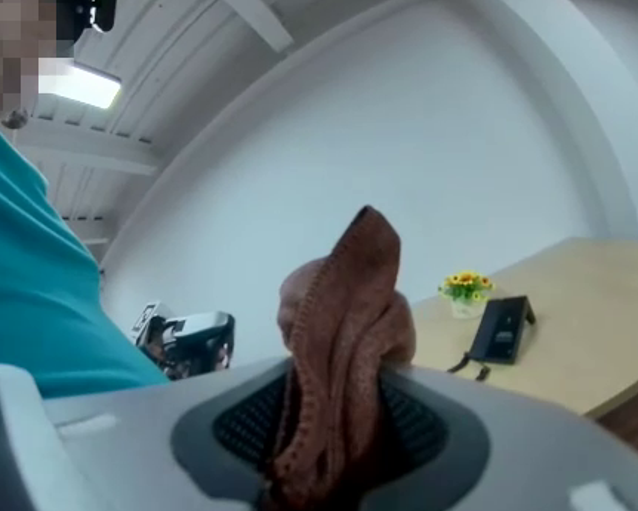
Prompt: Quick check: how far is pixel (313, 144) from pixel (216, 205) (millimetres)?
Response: 882

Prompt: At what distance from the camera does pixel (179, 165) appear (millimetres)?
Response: 1775

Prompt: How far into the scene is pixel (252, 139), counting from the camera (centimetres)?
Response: 149.1

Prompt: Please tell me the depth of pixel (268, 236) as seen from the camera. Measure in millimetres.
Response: 1499

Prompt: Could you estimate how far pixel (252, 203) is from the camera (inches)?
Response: 60.1

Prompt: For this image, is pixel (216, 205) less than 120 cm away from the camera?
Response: no

